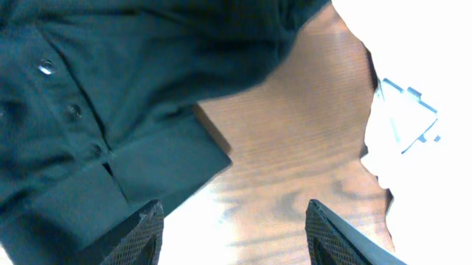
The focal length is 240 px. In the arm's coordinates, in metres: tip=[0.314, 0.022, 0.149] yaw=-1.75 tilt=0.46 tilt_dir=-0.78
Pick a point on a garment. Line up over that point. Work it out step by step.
Garment: pixel (112, 62)
Going straight down, the gripper lands at: (192, 157)
Error right in the image ≈ -0.075 m
Error up in the image ≈ 0.092 m
Image right, in the arm's axes = (cos(yaw), sin(yaw)) = (cos(-1.75), sin(-1.75)) = (-0.178, -0.984)
Image up, in the arm's axes = (-sin(yaw), cos(yaw)) = (0.984, -0.178)
Move = error right · image right + error up · image up = -0.075 · (-0.178, -0.984) + 0.092 · (0.984, -0.178) = (0.104, 0.057) m
Target = tip + move = (0.314, 0.022) + (0.104, 0.057) = (0.418, 0.079) m
Distance to move = √(0.104² + 0.057²) = 0.119 m
Already lined up (within 0.02 m)? 0.119 ≥ 0.02, so no
